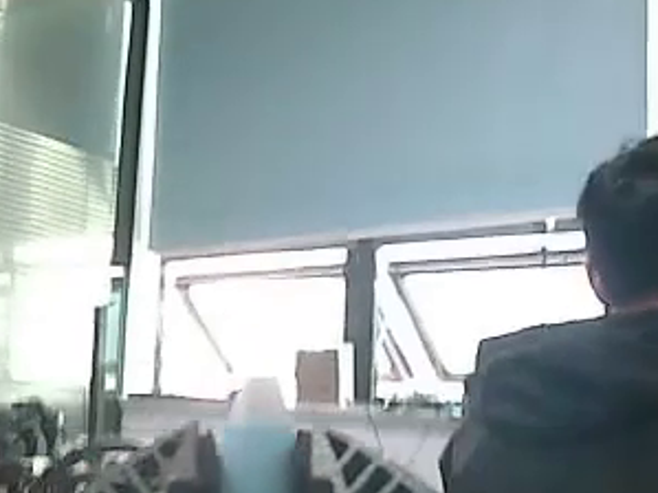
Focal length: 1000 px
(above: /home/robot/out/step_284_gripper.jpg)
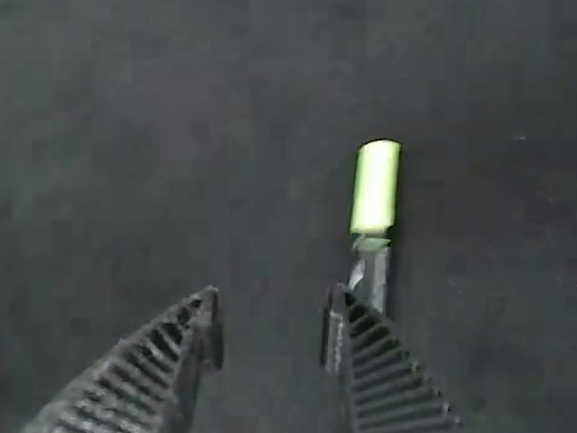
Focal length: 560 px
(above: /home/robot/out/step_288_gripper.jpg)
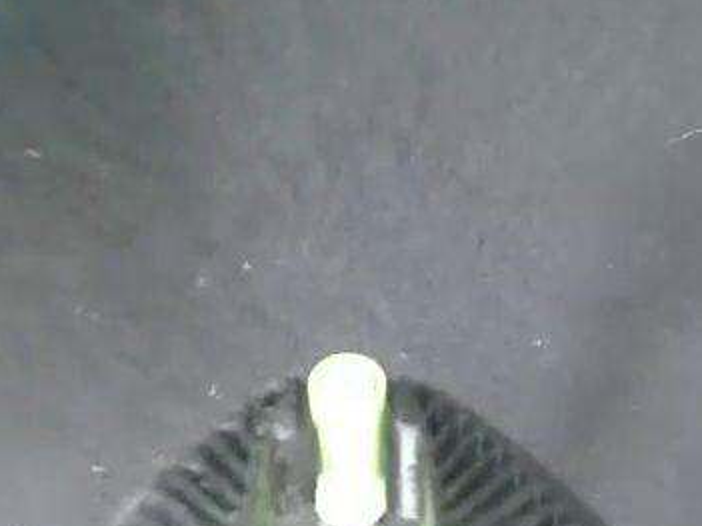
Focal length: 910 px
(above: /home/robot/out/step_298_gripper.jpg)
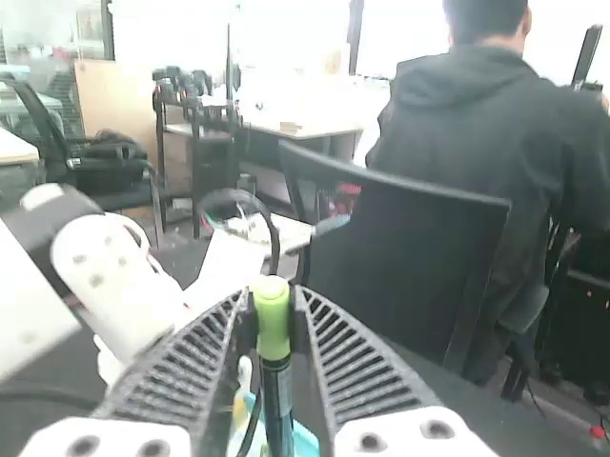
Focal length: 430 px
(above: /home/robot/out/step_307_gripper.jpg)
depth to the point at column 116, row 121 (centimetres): 216
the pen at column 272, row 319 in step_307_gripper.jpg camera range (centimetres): 12
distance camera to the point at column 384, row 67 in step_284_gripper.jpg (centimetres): 297
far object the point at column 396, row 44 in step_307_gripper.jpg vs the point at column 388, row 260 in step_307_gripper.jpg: point at column 396, row 44 in step_307_gripper.jpg
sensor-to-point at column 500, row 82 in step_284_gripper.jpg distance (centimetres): 270
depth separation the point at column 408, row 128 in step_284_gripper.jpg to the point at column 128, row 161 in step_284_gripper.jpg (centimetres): 81
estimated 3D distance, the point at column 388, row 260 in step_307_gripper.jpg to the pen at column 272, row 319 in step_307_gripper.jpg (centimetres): 63
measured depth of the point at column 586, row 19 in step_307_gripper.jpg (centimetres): 182
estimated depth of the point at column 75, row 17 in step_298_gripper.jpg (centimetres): 18
